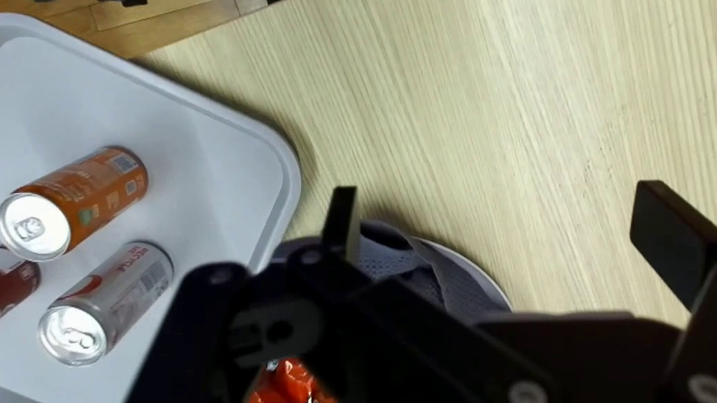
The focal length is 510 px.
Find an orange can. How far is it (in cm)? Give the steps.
Position in the image: (58, 208)
Endpoints: (57, 170), (88, 236)
Apparent size = sqrt((88 - 57)**2 + (236 - 170)**2) = 73 px
Actual size ~ 5.5 cm
Distance from the camera = focal length * actual size / apparent size = 510 * 5.5 / 73 = 38.4 cm
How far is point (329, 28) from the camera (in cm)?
41.5
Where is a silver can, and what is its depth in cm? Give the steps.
Position in the image: (98, 309)
Endpoints: (82, 278), (130, 327)
Apparent size = sqrt((130 - 82)**2 + (327 - 278)**2) = 69 px
Actual size ~ 5.4 cm
Distance from the camera = focal length * actual size / apparent size = 510 * 5.4 / 69 = 39.9 cm
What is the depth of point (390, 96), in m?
0.428
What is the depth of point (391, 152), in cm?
44.3
